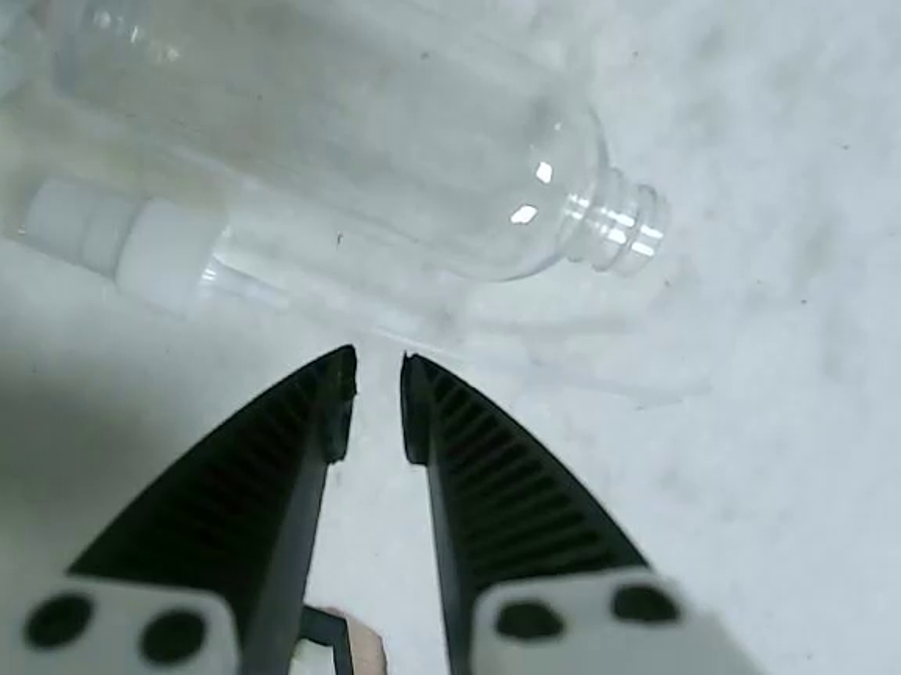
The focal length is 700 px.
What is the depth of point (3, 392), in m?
0.178
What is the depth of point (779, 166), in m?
0.168
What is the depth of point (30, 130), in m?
0.159
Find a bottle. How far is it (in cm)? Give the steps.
Pixel: (263, 61)
Opposite edges: (315, 203), (407, 2)
Apparent span = √((407 - 315)² + (203 - 2)²) = 221 px
Actual span ≈ 4.9 cm
Depth = focal length · actual span / apparent span = 700 · 4.9 / 221 = 15.5 cm
